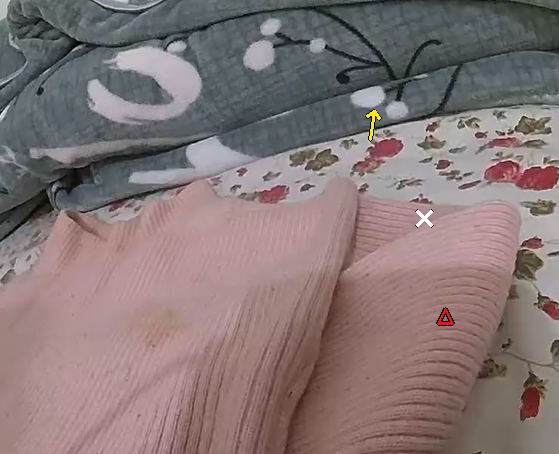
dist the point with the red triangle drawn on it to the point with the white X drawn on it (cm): 7
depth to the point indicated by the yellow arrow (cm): 30
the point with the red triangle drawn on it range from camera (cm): 12
